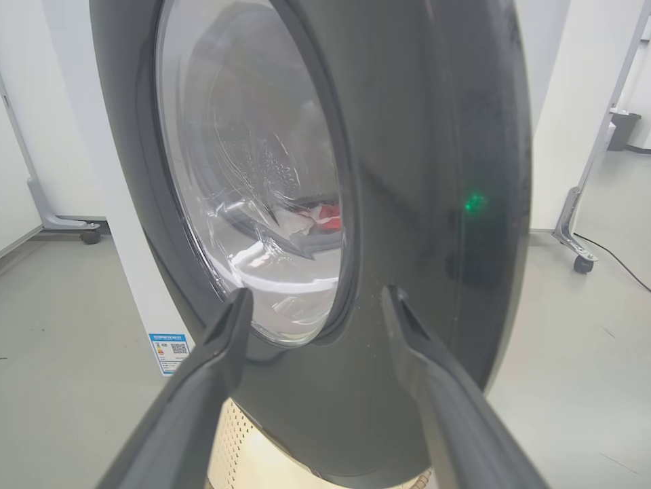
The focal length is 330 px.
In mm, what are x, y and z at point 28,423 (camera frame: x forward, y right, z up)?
(533, -526, -317)

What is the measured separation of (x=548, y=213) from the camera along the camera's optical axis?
1107 mm

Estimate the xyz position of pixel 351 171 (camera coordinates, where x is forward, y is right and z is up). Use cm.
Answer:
(13.0, 1.0, 2.8)

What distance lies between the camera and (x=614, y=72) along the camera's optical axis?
85.6 centimetres

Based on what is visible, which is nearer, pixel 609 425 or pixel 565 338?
pixel 609 425

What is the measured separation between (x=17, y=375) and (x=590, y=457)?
1.07 metres

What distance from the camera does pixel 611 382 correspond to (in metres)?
0.66

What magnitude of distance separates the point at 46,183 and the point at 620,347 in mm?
1688

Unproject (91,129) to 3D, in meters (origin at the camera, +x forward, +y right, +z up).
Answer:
(0.394, -0.284, 0.141)

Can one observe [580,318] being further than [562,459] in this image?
Yes

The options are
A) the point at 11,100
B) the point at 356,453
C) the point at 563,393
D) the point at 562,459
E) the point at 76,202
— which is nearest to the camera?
the point at 356,453

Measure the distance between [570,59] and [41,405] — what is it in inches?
55.15

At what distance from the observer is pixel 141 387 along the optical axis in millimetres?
613

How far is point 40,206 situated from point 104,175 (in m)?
0.93

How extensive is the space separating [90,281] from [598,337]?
1.33 meters

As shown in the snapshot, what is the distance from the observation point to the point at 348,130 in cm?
12.5

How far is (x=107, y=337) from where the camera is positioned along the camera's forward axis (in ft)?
2.38

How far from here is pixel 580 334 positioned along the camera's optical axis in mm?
787

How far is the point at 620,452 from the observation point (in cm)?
52.8

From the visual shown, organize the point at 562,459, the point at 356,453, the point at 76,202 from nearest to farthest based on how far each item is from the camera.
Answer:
the point at 356,453, the point at 562,459, the point at 76,202

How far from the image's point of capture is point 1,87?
0.89 metres

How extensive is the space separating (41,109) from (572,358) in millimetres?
1534
